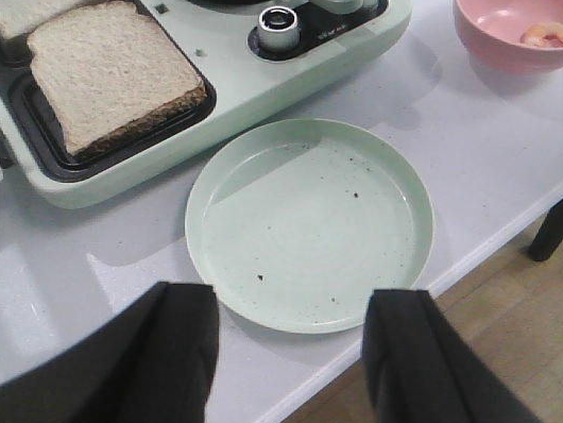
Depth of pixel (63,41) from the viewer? 41.0 centimetres
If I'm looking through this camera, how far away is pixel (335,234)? 39.4 centimetres
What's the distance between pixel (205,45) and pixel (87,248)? 18.6 centimetres
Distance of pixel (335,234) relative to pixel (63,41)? 25.8 centimetres
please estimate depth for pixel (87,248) 40.1 centimetres
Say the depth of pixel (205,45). 42.6 centimetres
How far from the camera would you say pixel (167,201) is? 42.0 centimetres
